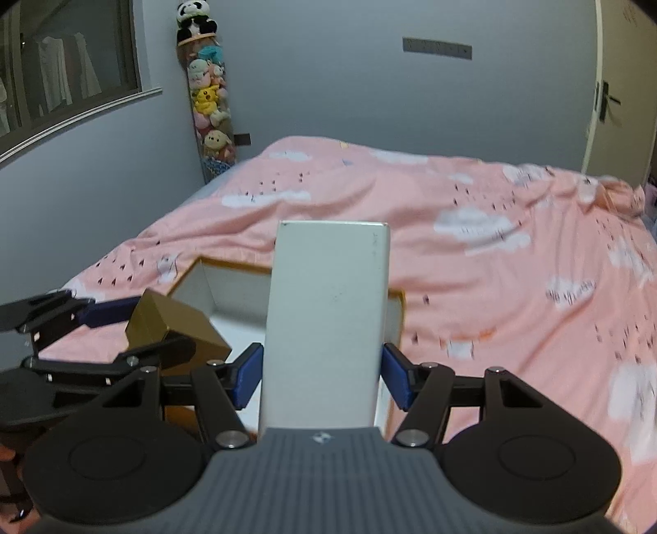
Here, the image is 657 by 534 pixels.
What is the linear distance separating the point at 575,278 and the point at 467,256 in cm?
26.5

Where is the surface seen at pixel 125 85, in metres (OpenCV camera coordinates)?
(-1.198, -1.157, 1.305)

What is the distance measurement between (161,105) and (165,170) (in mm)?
440

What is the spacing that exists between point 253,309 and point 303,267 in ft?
1.190

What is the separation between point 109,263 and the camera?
0.567 metres

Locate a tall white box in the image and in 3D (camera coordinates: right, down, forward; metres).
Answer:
(329,325), at (0.003, 0.020, 0.122)

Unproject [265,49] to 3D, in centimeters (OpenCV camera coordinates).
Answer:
(-36.5, -144.5, 155.3)

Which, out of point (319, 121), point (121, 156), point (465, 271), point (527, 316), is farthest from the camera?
point (319, 121)

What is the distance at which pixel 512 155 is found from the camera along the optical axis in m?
1.556

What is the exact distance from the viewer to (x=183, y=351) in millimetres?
174

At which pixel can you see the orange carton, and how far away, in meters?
[230,265], 0.420 meters

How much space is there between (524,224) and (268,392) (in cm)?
74.9

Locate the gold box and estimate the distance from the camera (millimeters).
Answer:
(173,325), 180 millimeters

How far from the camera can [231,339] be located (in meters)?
0.454

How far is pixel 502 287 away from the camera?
49.4 cm

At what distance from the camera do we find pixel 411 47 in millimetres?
1389

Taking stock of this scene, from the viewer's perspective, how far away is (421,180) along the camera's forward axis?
660mm

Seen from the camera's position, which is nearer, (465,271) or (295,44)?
(465,271)

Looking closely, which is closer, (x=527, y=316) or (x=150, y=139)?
(x=527, y=316)

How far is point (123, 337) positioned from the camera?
371 millimetres
